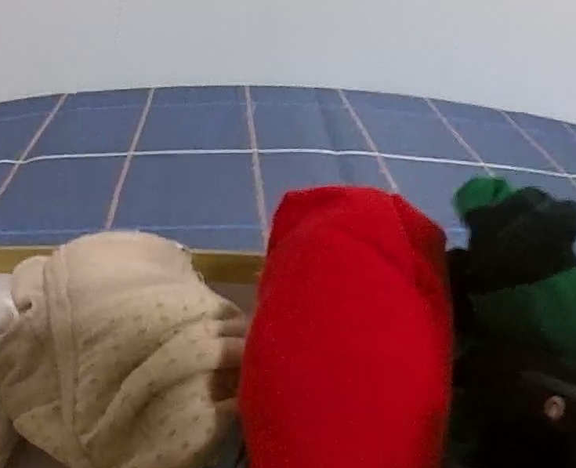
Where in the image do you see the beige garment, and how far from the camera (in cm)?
[118, 354], 12 cm
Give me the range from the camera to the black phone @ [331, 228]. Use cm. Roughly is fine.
black phone not visible
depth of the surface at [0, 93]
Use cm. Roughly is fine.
roughly 40 cm
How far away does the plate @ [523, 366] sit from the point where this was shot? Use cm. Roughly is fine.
not in the image
